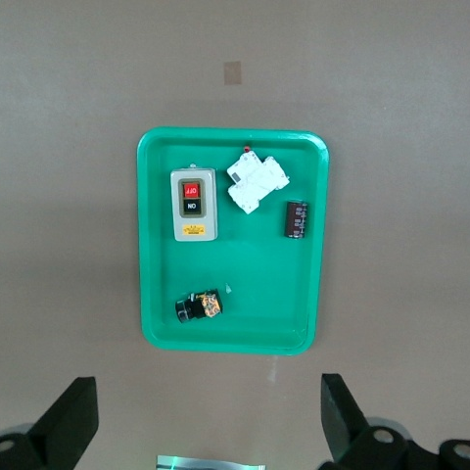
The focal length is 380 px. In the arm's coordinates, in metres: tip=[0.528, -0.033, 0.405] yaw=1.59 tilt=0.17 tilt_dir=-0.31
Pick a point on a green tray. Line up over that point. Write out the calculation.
Green tray: pixel (269, 269)
Spot straight below the gripper: (243, 214)
Offset right in the picture ≈ 0.040 m
Offset up in the picture ≈ -0.087 m
Picture right, in the arm's axes = (cos(yaw), sin(yaw)) = (cos(1.59), sin(1.59)) = (-0.019, 1.000)
Picture up, in the arm's axes = (-sin(yaw), cos(yaw)) = (-1.000, -0.019)
Move = offset right × picture right + offset up × picture up = 0.040 × (-0.019, 1.000) + (-0.087) × (-1.000, -0.019) = (0.086, 0.042) m
New position = tip + move = (0.528, -0.033) + (0.086, 0.042) = (0.614, 0.009) m
Length of the move = √(0.086² + 0.042²) = 0.096 m
Already lined up (within 0.02 m)? 0.096 ≥ 0.02, so no
